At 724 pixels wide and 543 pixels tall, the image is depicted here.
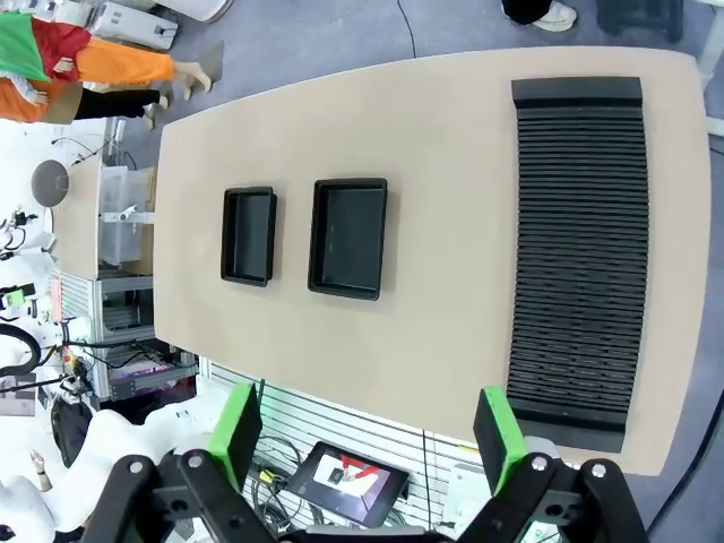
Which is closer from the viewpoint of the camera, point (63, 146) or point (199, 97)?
point (199, 97)

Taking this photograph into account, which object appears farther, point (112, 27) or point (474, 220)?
point (112, 27)

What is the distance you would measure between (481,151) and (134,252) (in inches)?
80.10

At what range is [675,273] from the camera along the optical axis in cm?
41.1

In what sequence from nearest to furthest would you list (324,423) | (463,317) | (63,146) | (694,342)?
(694,342) < (463,317) < (324,423) < (63,146)

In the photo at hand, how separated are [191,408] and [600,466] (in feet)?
3.569

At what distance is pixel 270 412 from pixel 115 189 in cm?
165.5

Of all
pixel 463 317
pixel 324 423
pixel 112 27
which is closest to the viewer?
pixel 463 317

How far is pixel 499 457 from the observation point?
0.342ft

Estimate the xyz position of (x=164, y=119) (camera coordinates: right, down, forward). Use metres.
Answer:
(-1.402, -1.165, 2.496)

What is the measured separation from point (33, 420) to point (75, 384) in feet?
3.568

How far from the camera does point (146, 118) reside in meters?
2.548

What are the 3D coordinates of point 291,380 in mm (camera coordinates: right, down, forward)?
(-136, 194, 772)

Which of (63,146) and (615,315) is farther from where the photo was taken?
(63,146)

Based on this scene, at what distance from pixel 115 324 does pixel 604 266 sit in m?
2.619

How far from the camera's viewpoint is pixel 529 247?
503 millimetres

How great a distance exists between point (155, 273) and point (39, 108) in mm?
1843

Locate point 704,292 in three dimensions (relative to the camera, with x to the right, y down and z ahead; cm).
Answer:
(44.8, 1.3, 39.0)

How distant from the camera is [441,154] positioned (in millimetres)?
580

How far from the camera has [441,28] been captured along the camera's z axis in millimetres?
1414

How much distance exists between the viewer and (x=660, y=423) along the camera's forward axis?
42.3cm

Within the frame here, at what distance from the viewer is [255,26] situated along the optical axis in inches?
77.97

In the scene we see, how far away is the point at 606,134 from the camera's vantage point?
43.0cm
